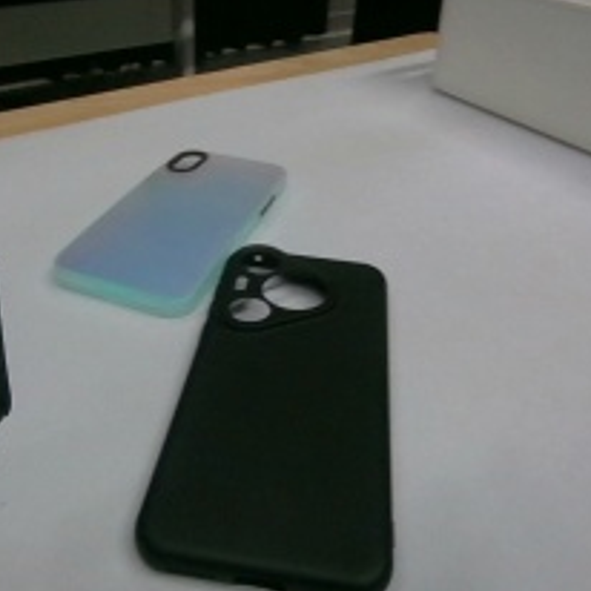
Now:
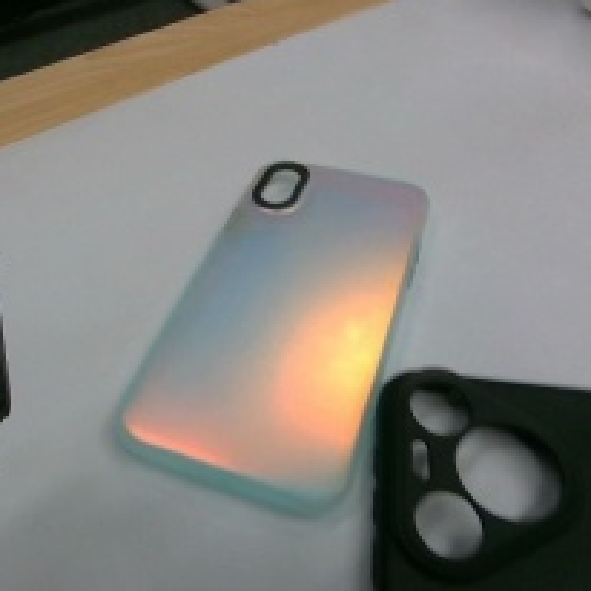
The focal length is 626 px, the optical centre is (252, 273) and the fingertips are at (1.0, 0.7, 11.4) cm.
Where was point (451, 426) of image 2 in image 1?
[265, 271]
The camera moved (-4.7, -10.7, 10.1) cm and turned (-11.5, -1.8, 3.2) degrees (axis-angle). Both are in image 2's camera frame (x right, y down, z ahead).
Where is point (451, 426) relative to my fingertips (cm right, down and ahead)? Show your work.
Match in image 1: (265, 271)
Lens distortion: small
Corrected for the turn = (265, 271) rotated by (11.5, 1.8, -3.2) degrees = (282, 142)
Disparity in y = 142 − 426 = -284 px
Pixels from centre = 142 − 273 = -131 px
Depth = (focal length × move down − pixels from centre × move ahead) ÷ disparity = (626 × (-10.7) − (-131) × 10.1) ÷ (-284) = (-6698.2 − (-1323.1)) ÷ (-284) = -5375.1 ÷ (-284) = 18.9 cm
Right of the camera = (x − centre x) × depth ÷ focal length = (451 − 252) × 18.9 ÷ 626 = 6.0 cm
Down from the camera = (y − centre y) × depth ÷ focal length = (426 − 273) × 18.9 ÷ 626 = 4.6 cm
Offset = (right, down, depth) − fingertips = (6.0, 4.6, 18.9) − (1.0, 0.7, 11.4) = (5.0, 3.9, 7.5) cm
Between the fingers? no
